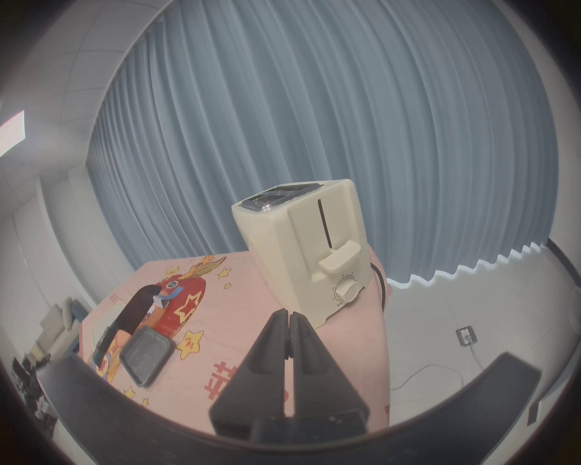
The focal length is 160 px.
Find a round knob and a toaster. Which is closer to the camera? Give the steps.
Round knob: at (346, 290), depth ~ 16.9 cm
Toaster: at (303, 242), depth ~ 14.6 cm
Compare the depths: 14.6 < 16.9
Closer to the camera: toaster
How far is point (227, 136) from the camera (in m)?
0.776
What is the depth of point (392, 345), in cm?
65.3
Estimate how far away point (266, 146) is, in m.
0.752
